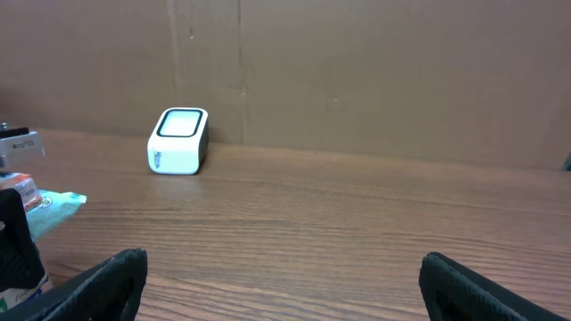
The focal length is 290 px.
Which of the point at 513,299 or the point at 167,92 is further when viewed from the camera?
the point at 167,92

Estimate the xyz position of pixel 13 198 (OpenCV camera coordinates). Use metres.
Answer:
(-0.190, 0.027, 0.202)

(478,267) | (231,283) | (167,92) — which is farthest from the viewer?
(167,92)

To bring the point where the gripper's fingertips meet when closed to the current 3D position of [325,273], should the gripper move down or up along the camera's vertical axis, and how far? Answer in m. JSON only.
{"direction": "down", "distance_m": 0.093}

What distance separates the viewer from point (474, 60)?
0.517 m

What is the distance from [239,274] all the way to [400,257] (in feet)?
0.633

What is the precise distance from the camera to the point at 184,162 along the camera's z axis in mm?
503

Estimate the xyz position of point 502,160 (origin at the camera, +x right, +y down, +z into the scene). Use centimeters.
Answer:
(45.0, 0.3, 58.7)

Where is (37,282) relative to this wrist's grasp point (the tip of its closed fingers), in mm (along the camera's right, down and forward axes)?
(-191, 61, 129)

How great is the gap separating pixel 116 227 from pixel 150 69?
371 millimetres

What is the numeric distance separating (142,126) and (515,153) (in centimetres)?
80.7

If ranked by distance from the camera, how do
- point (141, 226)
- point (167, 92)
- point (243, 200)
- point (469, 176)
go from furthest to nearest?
1. point (167, 92)
2. point (469, 176)
3. point (243, 200)
4. point (141, 226)

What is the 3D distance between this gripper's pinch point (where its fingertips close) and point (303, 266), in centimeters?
25.4

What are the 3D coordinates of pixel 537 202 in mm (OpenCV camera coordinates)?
(416, 71, 468)

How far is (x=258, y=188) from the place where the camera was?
48.2cm

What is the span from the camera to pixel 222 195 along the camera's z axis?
18.17 inches

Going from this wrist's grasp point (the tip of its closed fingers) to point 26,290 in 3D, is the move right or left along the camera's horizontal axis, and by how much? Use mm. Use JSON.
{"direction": "left", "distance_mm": 200}

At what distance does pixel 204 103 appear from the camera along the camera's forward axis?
2.061ft

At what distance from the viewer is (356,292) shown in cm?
30.1

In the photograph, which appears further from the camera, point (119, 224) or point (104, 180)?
point (104, 180)

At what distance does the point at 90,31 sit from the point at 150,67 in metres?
0.141

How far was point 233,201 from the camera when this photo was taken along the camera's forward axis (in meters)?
0.444

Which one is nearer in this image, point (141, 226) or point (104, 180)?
point (141, 226)

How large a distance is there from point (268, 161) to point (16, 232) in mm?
405

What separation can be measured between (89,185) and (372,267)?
45.4 cm

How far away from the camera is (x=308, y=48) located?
1.802 ft

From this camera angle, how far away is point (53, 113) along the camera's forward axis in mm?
702
